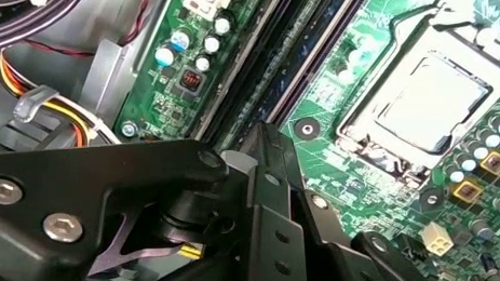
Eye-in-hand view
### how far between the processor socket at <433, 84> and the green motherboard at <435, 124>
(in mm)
19 mm

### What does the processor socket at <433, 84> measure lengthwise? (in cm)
7.3 cm

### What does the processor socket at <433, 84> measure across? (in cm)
5.2 cm

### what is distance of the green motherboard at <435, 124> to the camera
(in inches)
7.5 in

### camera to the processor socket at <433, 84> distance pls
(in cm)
18.1 cm

